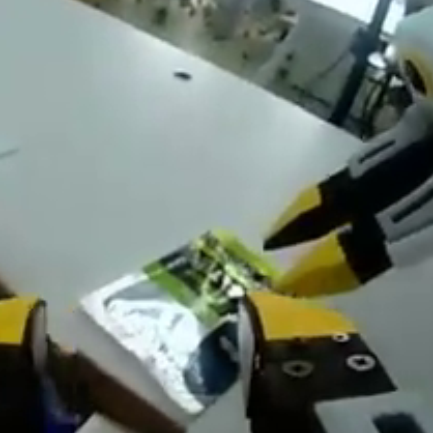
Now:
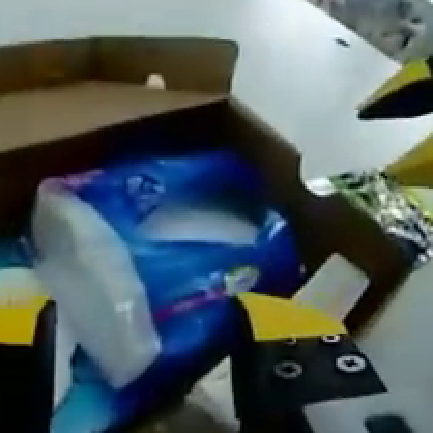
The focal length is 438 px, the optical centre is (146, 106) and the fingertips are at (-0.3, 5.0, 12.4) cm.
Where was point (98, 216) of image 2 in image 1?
out of view
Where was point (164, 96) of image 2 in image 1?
out of view
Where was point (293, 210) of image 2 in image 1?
[48, 362]
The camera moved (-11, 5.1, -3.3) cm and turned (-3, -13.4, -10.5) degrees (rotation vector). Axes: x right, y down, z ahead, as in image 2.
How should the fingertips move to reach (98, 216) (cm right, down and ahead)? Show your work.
Match in image 1: out of view, so can't triangulate
Depth ~ 18.3 cm
Right of the camera = (x - centre x) * depth / focal length = (98 - 146) * 18.3 / 438 = -2.0 cm
Down from the camera = (y - centre y) * depth / focal length = (216 - 106) * 18.3 / 438 = 4.6 cm
From the fingertips = (right, down, depth) - fingertips = (-2.0, 4.6, 18.3) - (-0.3, 5.0, 12.4) = (-1.7, -0.4, 5.9) cm
Between the fingers? no
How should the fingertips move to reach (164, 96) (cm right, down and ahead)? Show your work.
Match in image 1: out of view, so can't triangulate
Depth ~ 28.5 cm
Right of the camera = (x - centre x) * depth / focal length = (164 - 146) * 28.5 / 438 = 1.2 cm
Down from the camera = (y - centre y) * depth / focal length = (96 - 106) * 28.5 / 438 = -0.7 cm
From the fingertips = (right, down, depth) - fingertips = (1.2, -0.7, 28.5) - (-0.3, 5.0, 12.4) = (1.5, -5.7, 16.1) cm
Between the fingers? no
